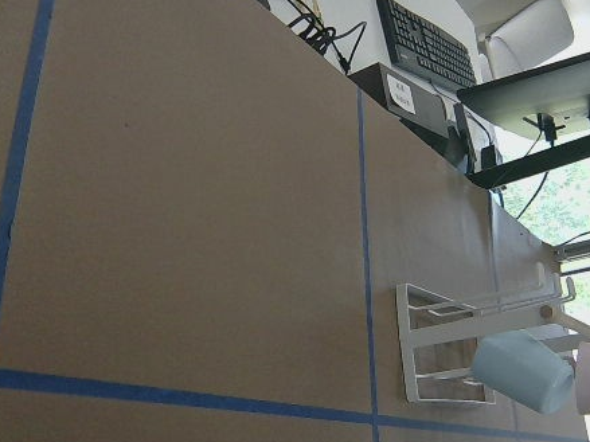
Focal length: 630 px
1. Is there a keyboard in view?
Yes, a black keyboard is near the top of the photo.
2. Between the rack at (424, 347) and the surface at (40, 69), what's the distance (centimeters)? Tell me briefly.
They're about 51.8 centimeters apart.
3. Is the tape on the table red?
No, the tape on the table is blue.
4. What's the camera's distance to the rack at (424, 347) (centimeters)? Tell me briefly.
That's 73.9 centimeters.
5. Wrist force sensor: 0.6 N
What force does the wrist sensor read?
0.6 N
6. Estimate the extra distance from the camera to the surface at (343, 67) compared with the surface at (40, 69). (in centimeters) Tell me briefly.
Roughly 56.2 centimeters farther from the camera.
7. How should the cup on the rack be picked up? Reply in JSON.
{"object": "cup", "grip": "gently around the sides", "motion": "lift clear of the rack before moving away"}
